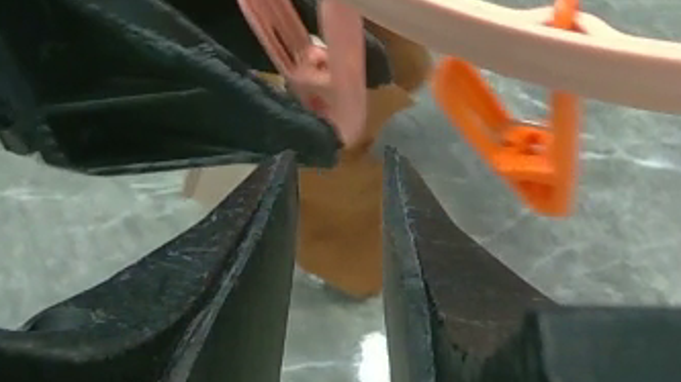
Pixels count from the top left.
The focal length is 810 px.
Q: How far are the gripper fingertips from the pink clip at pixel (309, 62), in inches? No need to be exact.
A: Around 3 in.
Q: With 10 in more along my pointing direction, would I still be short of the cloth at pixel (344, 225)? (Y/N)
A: N.
